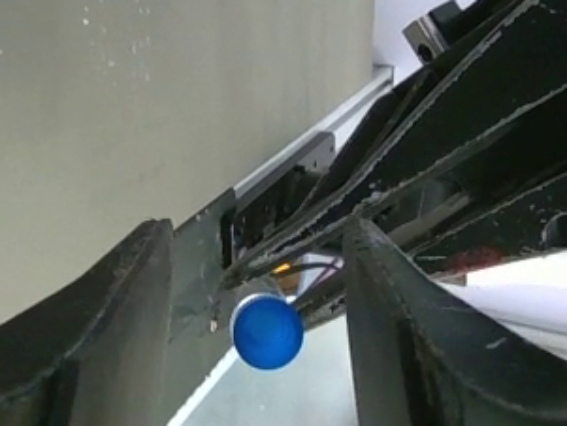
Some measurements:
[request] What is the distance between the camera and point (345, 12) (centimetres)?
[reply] 65.6 cm
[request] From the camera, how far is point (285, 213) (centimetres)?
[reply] 55.1 cm
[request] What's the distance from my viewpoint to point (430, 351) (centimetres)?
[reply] 8.4 cm
